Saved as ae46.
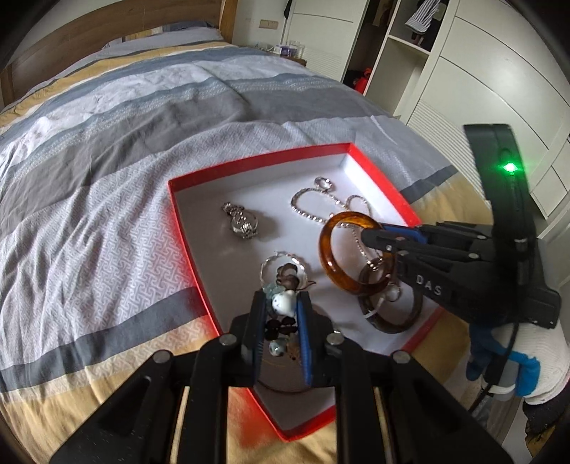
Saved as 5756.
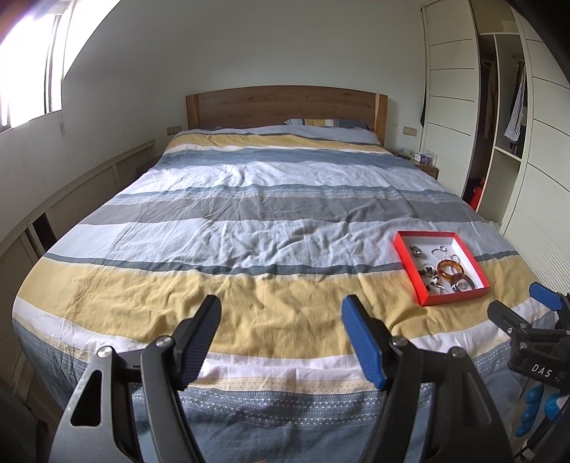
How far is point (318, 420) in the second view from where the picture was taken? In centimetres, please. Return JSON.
{"result_cm": 20.1}

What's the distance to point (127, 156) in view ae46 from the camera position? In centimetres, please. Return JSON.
{"result_cm": 21.2}

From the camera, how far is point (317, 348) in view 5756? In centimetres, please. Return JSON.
{"result_cm": 29.8}

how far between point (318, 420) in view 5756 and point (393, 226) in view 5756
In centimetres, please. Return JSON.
{"result_cm": 52.0}

